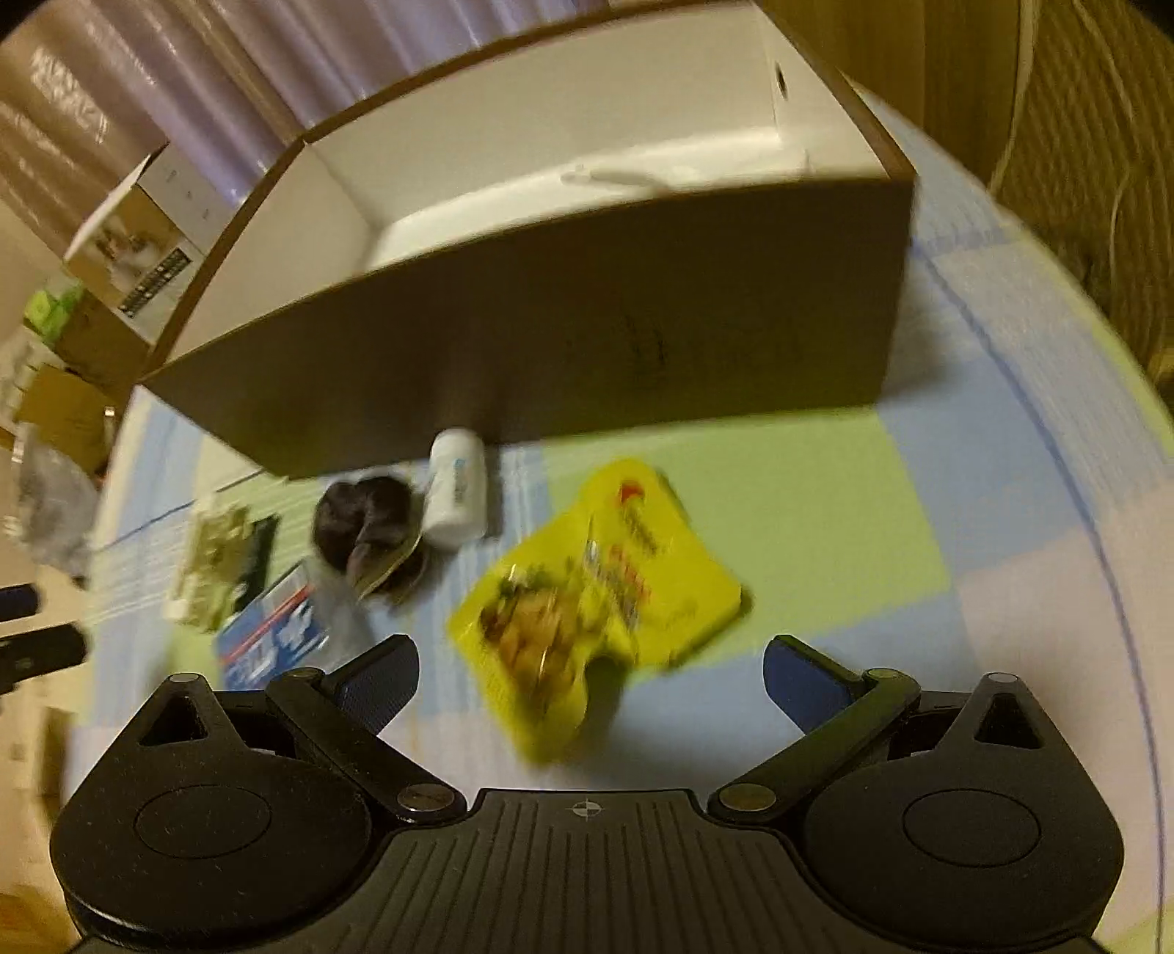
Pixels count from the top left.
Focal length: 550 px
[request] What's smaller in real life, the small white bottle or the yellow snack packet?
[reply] the small white bottle
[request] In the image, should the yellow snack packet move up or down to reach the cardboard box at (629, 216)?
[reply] up
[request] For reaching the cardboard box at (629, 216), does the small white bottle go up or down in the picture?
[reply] up
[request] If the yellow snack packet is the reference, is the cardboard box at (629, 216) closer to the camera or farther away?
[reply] closer
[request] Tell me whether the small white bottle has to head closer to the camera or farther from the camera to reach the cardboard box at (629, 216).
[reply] closer
